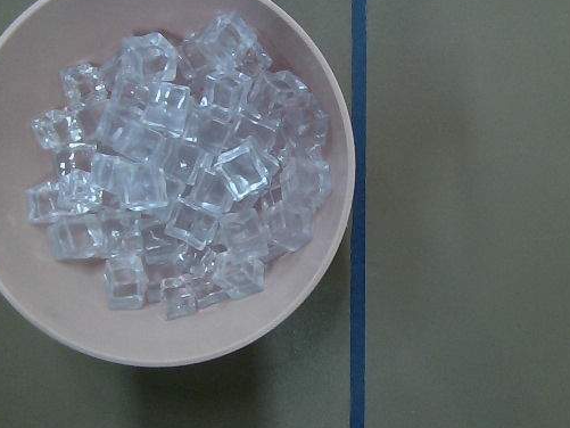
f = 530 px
Locate any ice and estimate the distance from the camera (m). (176, 169), 0.308 m
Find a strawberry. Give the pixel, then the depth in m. Not found
what is distance between pixel (308, 13) and pixel (299, 404)
Give it in m. 0.267
How far is pixel (564, 354) from where the picture was taken? Give it in m. 0.349
